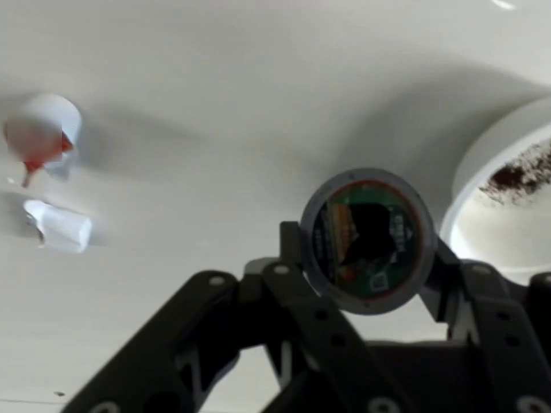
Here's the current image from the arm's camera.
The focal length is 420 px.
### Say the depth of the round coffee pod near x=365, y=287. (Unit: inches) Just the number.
5.7

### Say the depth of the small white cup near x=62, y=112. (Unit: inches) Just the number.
9.1

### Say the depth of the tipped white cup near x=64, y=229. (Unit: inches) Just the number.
11.2

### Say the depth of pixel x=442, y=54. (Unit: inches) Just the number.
9.0

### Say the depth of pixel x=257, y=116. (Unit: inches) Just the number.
9.8

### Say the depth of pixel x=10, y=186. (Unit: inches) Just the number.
11.0

